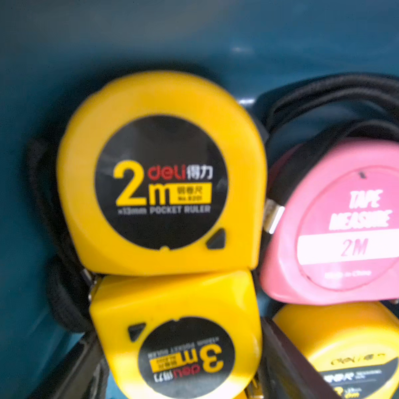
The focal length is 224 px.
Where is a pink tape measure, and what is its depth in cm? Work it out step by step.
Location: (350, 221)
Endpoints: (368, 300), (380, 76)
Size in pixels = √((380 - 368)² + (300 - 76)²) = 224 px
True size ≈ 7.8 cm
Depth = focal length · true size / size in pixels = 224 · 7.8 / 224 = 7.8 cm
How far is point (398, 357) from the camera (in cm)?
9.1
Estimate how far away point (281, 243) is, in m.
0.08
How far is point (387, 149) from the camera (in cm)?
7.3
